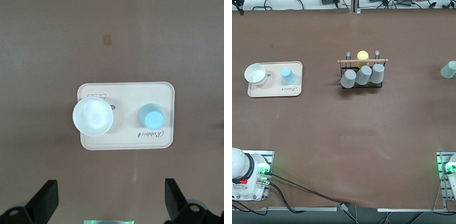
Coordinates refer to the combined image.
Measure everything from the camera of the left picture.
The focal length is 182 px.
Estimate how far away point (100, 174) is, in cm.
63.2
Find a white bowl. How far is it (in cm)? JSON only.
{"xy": [93, 116], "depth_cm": 57.4}
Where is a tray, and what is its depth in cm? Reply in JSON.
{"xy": [127, 140], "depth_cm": 60.7}
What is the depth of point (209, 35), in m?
0.543
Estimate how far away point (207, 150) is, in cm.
61.9
